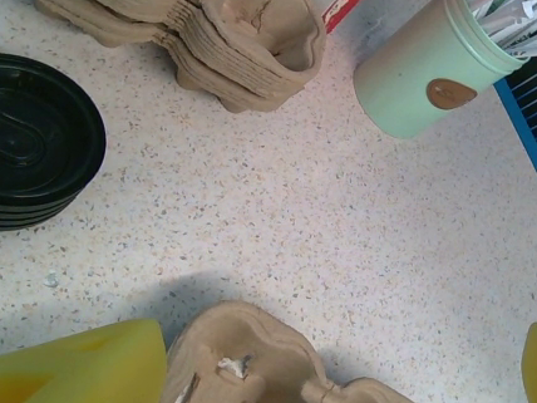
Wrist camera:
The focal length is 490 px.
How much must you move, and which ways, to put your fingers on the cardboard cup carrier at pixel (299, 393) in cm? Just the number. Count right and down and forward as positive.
(-2.8, 20.1, 14.6)
